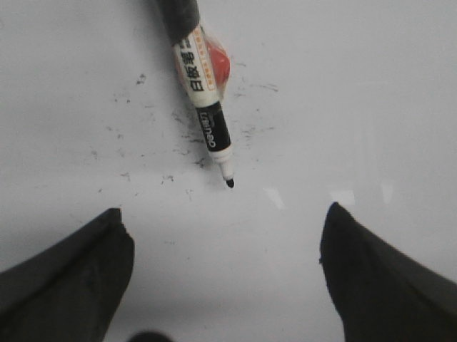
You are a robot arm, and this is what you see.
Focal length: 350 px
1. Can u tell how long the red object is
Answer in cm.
2
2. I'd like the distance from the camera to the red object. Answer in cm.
19
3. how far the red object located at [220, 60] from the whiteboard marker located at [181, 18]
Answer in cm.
3
